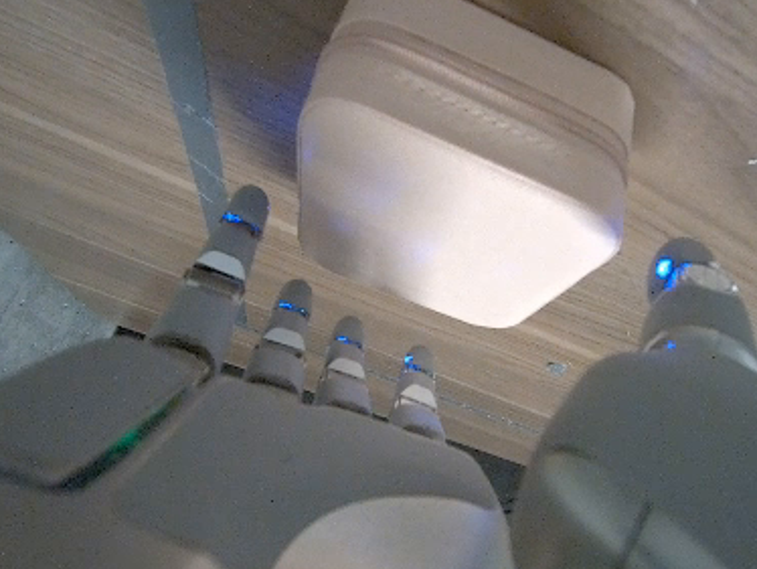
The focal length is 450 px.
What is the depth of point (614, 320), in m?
0.248
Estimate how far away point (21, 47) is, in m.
0.192
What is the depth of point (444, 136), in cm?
11.2
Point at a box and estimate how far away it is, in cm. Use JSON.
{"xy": [468, 171], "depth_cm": 11.6}
